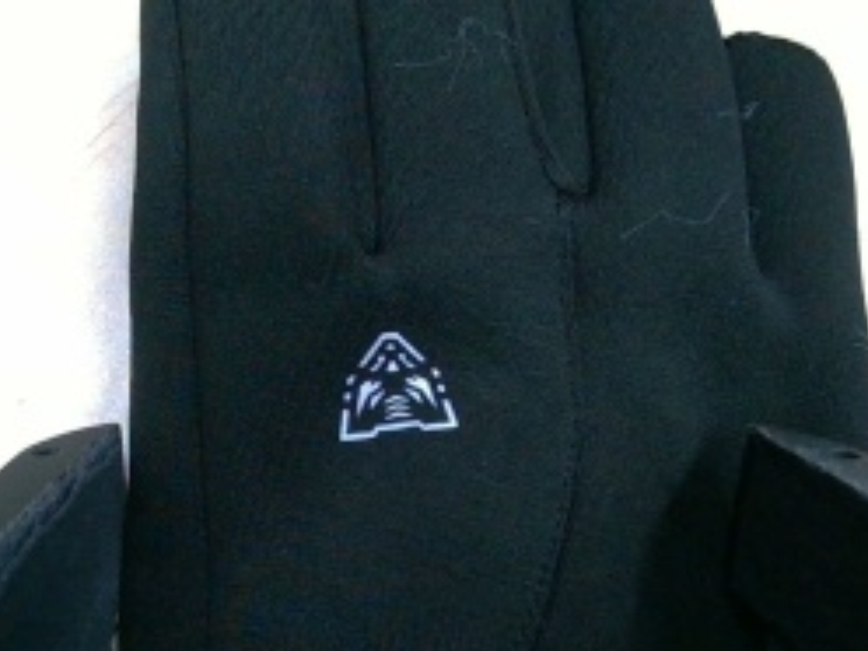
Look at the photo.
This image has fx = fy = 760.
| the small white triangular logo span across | 0.012 m. |
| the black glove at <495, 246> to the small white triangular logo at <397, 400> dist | 0.025 m. |
